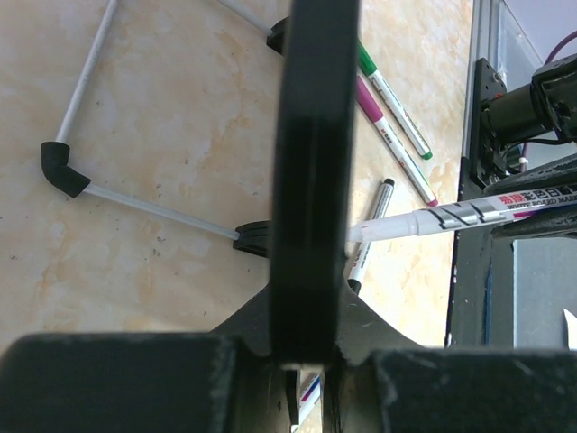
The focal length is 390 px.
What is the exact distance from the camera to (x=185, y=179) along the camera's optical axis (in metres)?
0.218

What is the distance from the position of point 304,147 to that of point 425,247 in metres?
0.324

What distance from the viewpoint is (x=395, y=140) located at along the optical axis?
1.116 ft

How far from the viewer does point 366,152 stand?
324 millimetres

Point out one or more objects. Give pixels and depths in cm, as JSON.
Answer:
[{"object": "black bar", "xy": [314, 152], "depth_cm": 5.2}]

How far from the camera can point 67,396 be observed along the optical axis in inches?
1.48

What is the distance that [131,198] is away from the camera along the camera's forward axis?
0.645 feet

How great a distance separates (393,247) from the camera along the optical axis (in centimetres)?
32.0

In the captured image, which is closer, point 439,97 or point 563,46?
point 439,97

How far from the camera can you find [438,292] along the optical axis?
347 millimetres

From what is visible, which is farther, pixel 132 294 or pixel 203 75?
pixel 203 75

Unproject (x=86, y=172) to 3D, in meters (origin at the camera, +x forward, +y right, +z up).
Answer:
(0.187, -0.095, 0.021)

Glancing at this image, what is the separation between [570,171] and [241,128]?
0.179 meters

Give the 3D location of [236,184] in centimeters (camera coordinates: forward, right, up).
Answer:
(23.8, -3.1, 1.9)

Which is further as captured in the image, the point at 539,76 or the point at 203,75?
the point at 539,76

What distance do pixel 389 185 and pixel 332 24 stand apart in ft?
0.919

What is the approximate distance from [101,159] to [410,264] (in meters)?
0.248

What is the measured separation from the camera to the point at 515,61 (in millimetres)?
614
